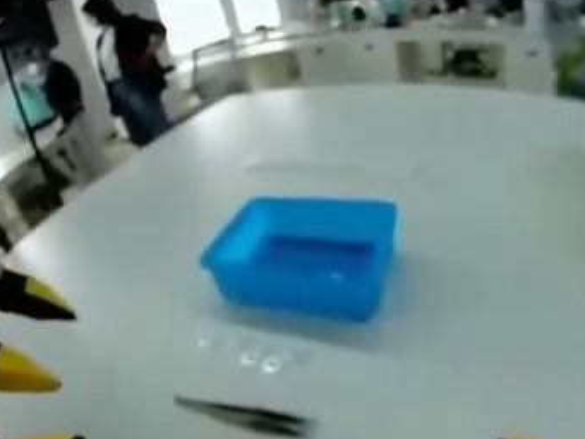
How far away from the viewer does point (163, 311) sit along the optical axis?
1.220ft

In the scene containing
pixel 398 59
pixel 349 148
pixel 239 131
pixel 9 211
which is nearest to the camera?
pixel 349 148

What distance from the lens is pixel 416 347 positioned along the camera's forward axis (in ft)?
0.904

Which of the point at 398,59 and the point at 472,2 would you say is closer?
the point at 398,59

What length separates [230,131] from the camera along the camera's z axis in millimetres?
862

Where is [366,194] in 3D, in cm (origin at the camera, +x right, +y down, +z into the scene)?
(10.0, -3.5, 49.0)

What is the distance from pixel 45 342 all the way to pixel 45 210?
2249mm

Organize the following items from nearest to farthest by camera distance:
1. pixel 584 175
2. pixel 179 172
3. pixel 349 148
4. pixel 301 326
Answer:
pixel 301 326
pixel 584 175
pixel 349 148
pixel 179 172

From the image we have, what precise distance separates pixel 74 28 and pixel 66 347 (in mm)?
4126

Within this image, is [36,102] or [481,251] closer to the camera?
[481,251]

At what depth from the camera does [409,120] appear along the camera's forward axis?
0.708 m

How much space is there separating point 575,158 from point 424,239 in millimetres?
383

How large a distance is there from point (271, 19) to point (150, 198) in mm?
5398

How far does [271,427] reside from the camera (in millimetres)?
239

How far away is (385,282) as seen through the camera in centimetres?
34.5

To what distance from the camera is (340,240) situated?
1.339ft

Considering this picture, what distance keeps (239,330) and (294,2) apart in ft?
18.603

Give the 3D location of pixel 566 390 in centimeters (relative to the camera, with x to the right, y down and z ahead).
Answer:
(21.8, 12.5, 20.3)

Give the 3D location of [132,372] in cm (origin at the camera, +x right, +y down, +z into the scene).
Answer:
(-15.4, 14.4, 30.4)

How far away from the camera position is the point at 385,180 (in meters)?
0.513

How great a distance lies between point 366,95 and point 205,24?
4.468 metres

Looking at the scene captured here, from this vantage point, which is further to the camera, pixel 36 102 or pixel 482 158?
pixel 36 102

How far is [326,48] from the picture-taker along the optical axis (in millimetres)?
2410
